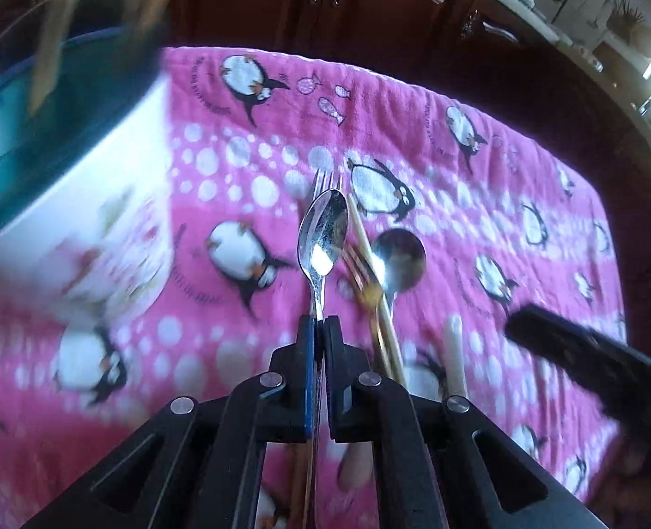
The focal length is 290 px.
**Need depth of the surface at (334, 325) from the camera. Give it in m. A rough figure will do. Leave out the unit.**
0.11

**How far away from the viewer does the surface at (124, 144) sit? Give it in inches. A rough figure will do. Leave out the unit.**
2

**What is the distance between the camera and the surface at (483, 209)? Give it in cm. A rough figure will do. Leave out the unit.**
23

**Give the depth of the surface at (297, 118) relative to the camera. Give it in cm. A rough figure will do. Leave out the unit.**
19

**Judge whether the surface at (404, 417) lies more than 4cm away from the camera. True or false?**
True

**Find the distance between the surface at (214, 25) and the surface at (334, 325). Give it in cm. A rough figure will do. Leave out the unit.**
79

